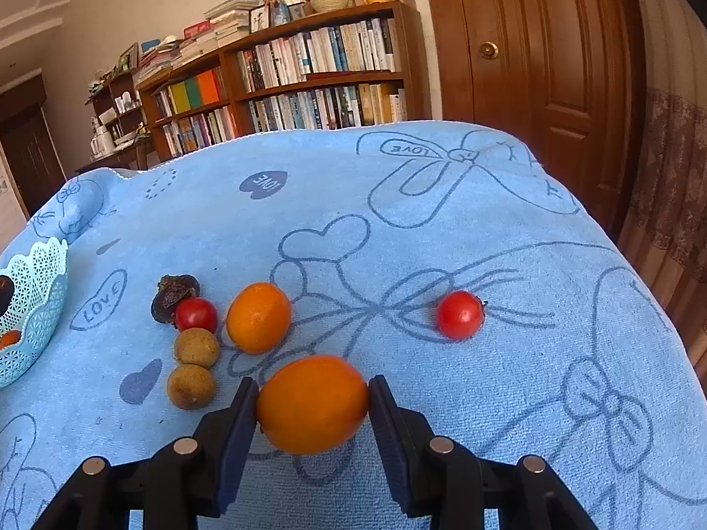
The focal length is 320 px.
closest between the orange near (311,406) and the blue towel:
the orange
the dark fruit near (173,289) z distance from camera:
20.8 cm
the orange near (311,406) width (real):
4.1 cm
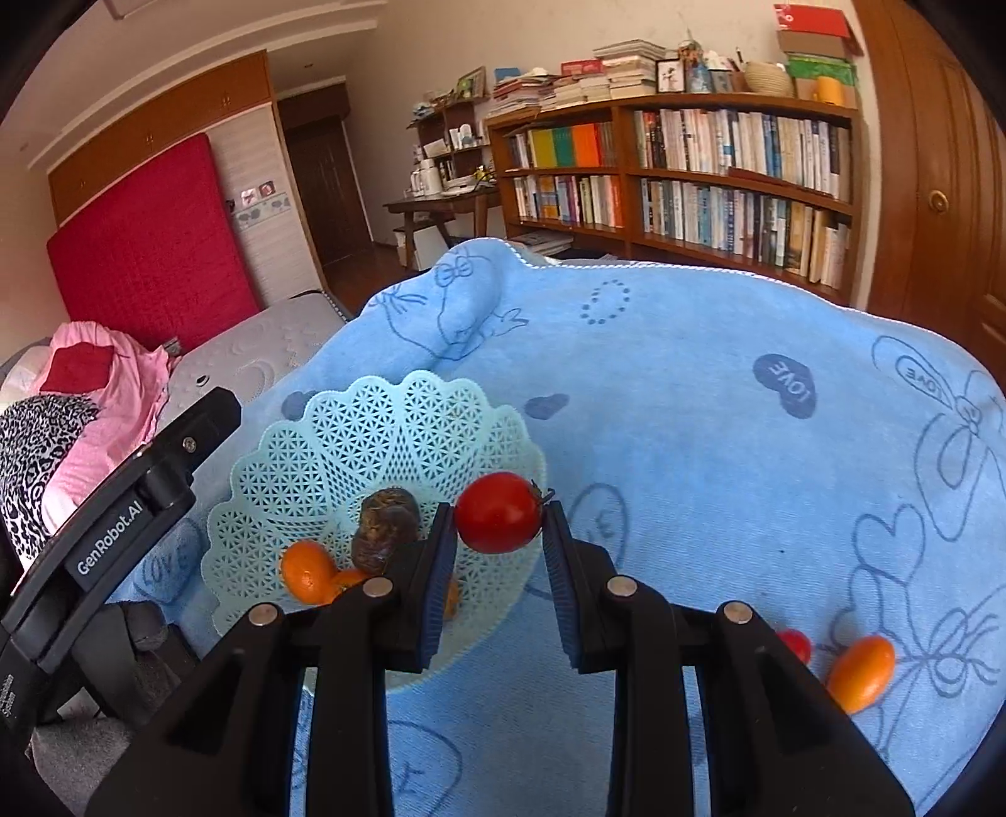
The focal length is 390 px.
closest between the small red tomato near (497,515) and the wooden bookshelf near (630,242):
the small red tomato
the blue towel z distance from camera:
22.2 cm
the small red tomato near (497,515) width (real):
2.5 cm
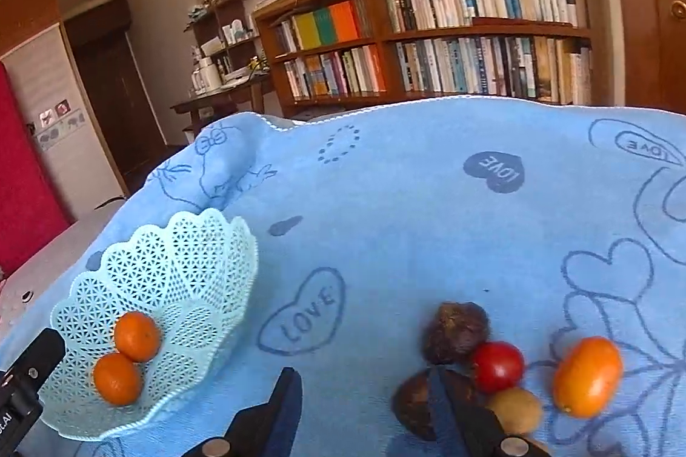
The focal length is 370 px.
closest between the basket near (188,273) and the dark fruit near (460,325):
the dark fruit
the tomato near (588,374) z distance from camera:
14.9 cm
the dark fruit near (460,325) width (real):
3.7 cm
